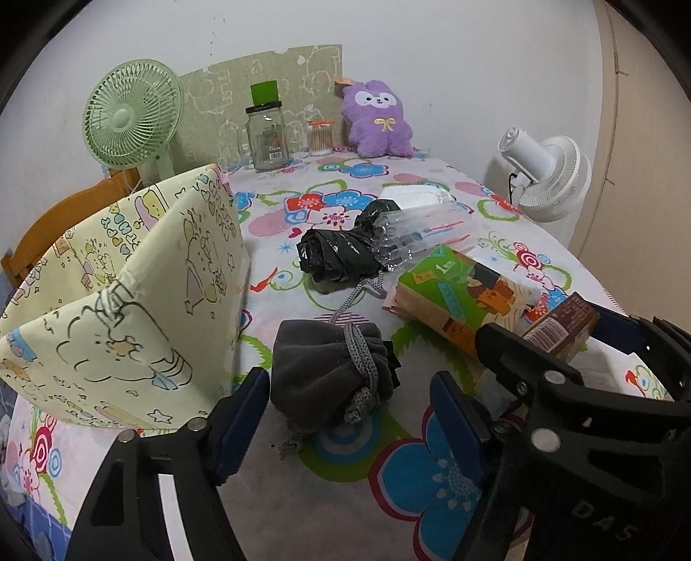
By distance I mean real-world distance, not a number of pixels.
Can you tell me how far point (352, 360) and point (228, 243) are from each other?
118mm

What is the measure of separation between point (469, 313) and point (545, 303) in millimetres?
106

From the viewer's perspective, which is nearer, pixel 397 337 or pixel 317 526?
pixel 317 526

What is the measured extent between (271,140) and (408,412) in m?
0.497

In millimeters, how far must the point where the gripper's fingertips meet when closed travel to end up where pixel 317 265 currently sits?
72

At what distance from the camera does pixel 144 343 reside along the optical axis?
0.225ft

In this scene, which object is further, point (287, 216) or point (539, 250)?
point (287, 216)

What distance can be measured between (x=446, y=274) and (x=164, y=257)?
143 millimetres

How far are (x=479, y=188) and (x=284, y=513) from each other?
17.32 inches

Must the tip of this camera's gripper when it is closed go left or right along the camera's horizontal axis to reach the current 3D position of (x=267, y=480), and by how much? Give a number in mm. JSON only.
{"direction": "left", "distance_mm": 38}

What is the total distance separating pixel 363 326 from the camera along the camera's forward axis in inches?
4.93

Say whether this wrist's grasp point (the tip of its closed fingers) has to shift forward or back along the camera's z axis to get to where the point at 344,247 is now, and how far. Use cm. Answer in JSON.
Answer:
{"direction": "forward", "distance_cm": 4.8}

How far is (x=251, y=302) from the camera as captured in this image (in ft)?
0.634

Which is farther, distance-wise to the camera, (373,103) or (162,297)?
(373,103)

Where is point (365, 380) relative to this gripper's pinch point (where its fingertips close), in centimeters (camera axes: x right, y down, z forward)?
(0.7, -0.2, -2.4)

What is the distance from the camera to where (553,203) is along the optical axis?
489mm

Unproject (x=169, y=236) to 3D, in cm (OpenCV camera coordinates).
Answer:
(-7.2, -2.6, 8.7)

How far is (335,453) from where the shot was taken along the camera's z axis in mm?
113

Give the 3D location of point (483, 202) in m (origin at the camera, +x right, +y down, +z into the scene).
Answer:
(0.183, -0.134, 0.308)

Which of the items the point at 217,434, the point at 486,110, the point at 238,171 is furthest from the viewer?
the point at 486,110

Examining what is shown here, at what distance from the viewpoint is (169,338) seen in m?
0.080

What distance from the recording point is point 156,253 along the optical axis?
0.077 m

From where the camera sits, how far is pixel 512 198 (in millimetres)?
596

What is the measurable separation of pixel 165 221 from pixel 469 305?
0.151 m

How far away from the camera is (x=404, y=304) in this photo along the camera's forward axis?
158 millimetres

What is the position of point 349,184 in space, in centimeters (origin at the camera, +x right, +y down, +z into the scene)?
(0.2, -17.2, 36.1)

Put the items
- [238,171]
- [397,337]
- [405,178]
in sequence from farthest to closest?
[238,171]
[405,178]
[397,337]
